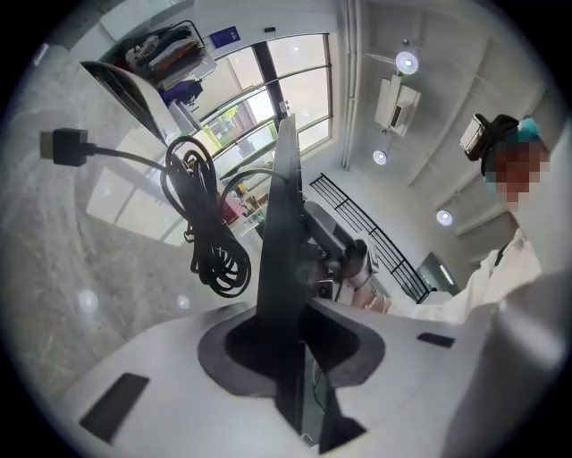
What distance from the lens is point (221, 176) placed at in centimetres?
338.7

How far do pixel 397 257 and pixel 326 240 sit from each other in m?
5.288

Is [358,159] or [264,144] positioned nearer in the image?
[264,144]

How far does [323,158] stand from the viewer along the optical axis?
4.812 metres

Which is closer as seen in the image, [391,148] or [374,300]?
[374,300]

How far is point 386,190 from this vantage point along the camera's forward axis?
4.698 metres

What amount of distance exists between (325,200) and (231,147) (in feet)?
12.100

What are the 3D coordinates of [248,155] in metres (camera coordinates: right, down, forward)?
(-1.091, -2.109, 3.423)

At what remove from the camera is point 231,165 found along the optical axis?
10.931ft

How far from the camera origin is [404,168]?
399.9cm

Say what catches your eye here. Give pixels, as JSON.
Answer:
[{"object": "keyboard", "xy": [281, 268]}, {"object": "bundled black cable", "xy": [209, 241]}]

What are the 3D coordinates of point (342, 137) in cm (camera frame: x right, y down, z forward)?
(208.6, -354.7, 434.0)

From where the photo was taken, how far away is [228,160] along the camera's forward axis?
3174mm

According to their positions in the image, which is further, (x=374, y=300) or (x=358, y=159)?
(x=358, y=159)

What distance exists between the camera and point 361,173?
5.173m

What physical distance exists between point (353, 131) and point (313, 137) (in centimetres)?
143.1

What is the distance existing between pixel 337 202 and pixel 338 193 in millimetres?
410

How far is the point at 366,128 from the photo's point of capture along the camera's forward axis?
158.83 inches
